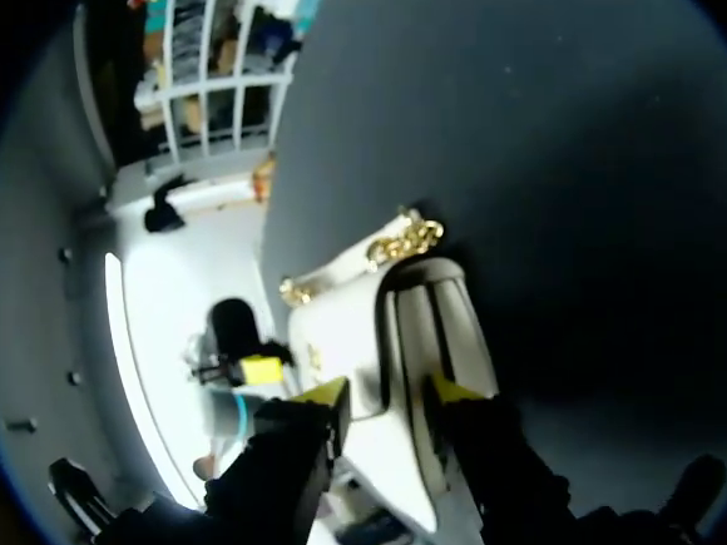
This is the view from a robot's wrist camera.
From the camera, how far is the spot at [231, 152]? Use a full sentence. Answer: In camera coordinates, the spot at [231, 152] has a depth of 3.059 m.
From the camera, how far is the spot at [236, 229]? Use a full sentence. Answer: In camera coordinates, the spot at [236, 229] has a depth of 2.857 m.
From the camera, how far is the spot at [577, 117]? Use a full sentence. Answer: In camera coordinates, the spot at [577, 117] has a depth of 0.055 m.
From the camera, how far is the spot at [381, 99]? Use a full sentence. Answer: In camera coordinates, the spot at [381, 99] has a depth of 0.141 m.
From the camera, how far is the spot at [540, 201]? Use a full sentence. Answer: In camera coordinates, the spot at [540, 201] has a depth of 0.078 m.
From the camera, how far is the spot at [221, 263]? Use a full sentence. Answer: In camera coordinates, the spot at [221, 263] has a depth of 2.630 m.
